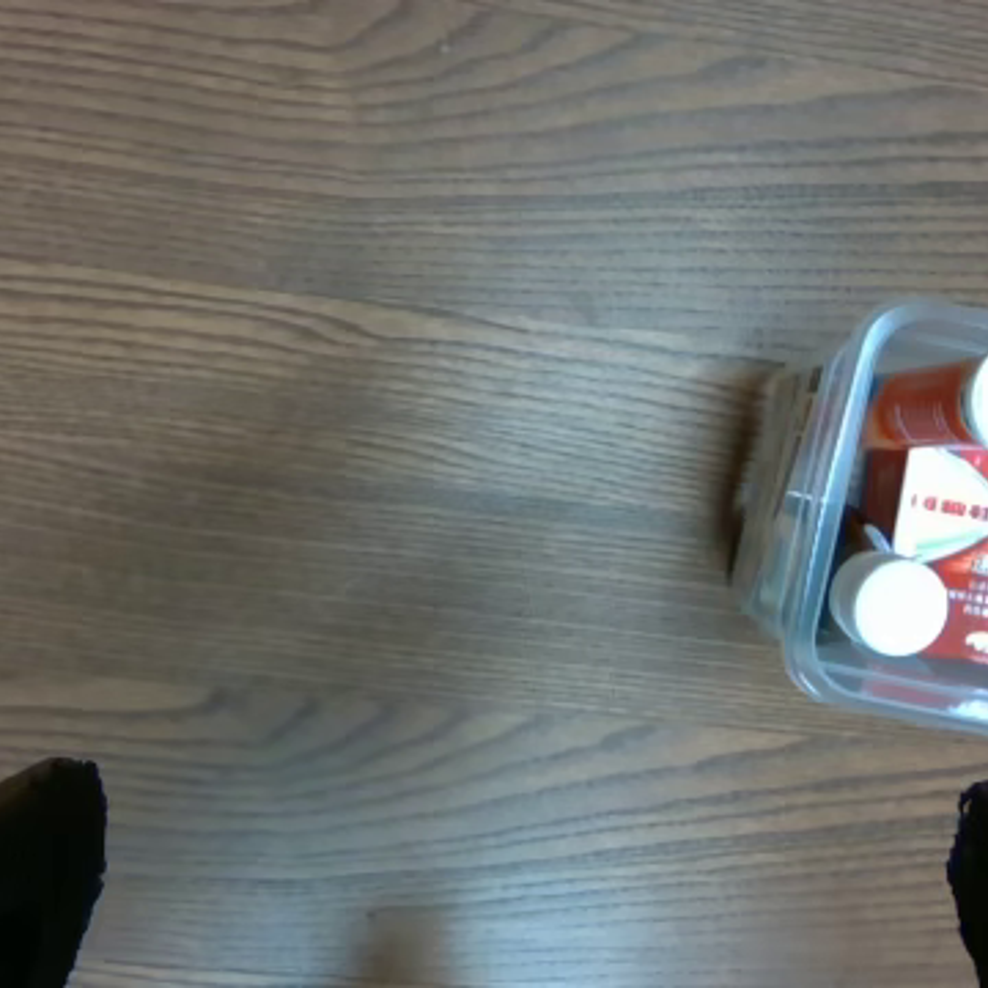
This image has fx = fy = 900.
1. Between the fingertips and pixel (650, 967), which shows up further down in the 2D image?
Pixel (650, 967).
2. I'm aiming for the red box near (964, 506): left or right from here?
Right.
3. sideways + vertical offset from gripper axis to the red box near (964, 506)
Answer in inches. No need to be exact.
Right by 7 inches, down by 3 inches.
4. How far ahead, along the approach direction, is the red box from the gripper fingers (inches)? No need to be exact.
~9 inches.
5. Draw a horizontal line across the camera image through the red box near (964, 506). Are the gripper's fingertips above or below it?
Below.
